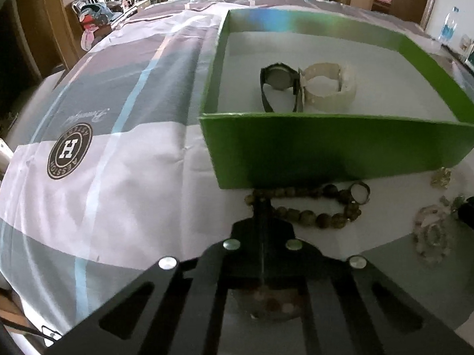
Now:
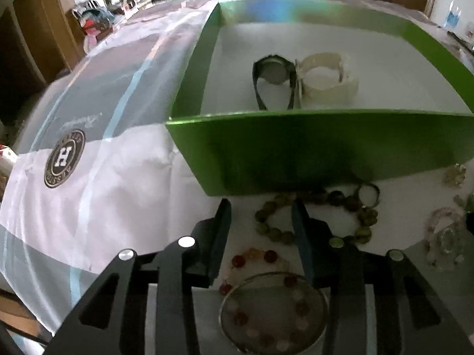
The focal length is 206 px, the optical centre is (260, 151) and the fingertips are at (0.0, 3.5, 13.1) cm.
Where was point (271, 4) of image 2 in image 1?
[277, 14]
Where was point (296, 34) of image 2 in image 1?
[299, 44]
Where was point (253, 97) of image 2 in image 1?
[259, 100]
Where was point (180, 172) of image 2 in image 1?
[192, 166]
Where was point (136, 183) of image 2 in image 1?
[146, 176]
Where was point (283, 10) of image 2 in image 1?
[287, 20]
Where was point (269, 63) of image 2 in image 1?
[275, 70]
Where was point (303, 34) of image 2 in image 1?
[305, 44]
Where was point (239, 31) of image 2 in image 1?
[246, 38]
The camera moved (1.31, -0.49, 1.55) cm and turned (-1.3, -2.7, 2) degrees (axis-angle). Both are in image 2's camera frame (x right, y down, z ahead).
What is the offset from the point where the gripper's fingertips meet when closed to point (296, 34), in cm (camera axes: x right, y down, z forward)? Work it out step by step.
Same point in image 1: (299, 44)
Lens distortion: too large to triangulate
Depth ≈ 22.9 cm
Right of the camera ≈ 4.6 cm
Down from the camera ≈ -14.9 cm
From the fingertips = (right, down, depth) - fingertips = (4.6, -14.9, 22.9) - (0.0, 3.5, 13.1) = (4.6, -18.4, 9.8) cm
Between the fingers? no
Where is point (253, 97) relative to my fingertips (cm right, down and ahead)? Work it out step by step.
Same point in image 1: (259, 100)
Lens distortion: small
With the camera's turn undone = (259, 100) rotated by (1.3, 2.7, -2) degrees = (267, 95)
Disparity in x = 267 - 253 = 14 px
Pixels from centre = 267 - 260 = 7 px
Depth = (focal length · move right - pixels from centre · move ahead) / disparity = (206 · 1.31 - 7 · 1.55) / 14 = (269.86 - 10.85) / 14 = 259.01 / 14 = 18.5 cm
Right of the camera ≈ -0.6 cm
Down from the camera ≈ -5.0 cm
From the fingertips = (right, down, depth) - fingertips = (-0.6, -5.0, 18.5) - (0.0, 3.5, 13.1) = (-0.6, -8.5, 5.4) cm
Between the fingers? no
